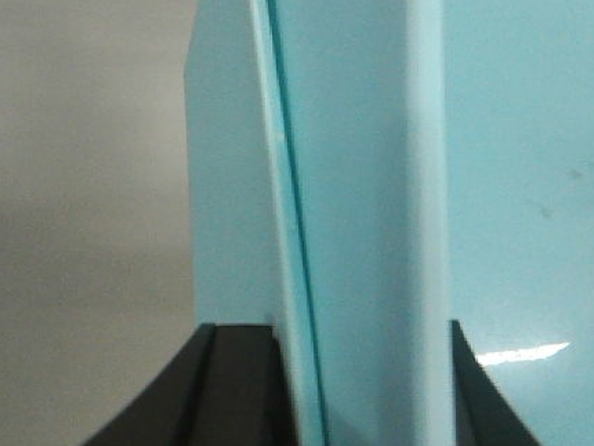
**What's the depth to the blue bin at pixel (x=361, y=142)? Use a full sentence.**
The distance from the camera to the blue bin at pixel (x=361, y=142) comes out to 9.0 cm.

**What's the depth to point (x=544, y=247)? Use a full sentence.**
The distance from the camera to point (x=544, y=247) comes out to 18.5 cm.

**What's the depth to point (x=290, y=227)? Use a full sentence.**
The distance from the camera to point (x=290, y=227) comes out to 11.0 cm.

